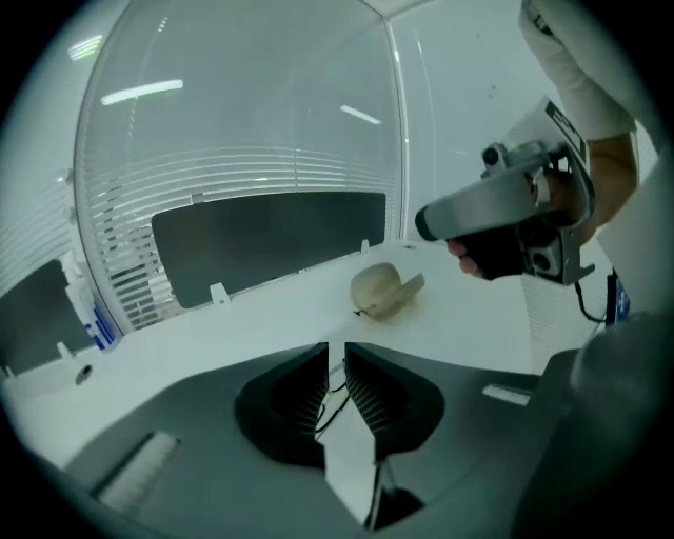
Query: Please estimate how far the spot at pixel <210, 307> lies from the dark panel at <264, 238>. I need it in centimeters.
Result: About 22.8 cm, straight-line.
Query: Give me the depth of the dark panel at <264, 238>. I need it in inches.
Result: Depth: 15.4 in.
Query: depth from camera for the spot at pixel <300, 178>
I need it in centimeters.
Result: It's about 43.9 cm away.
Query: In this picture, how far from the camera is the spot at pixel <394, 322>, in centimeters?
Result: Around 27.9 cm.
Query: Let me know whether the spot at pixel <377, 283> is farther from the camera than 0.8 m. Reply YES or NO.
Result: NO
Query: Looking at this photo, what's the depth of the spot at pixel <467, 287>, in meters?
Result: Roughly 0.359 m.
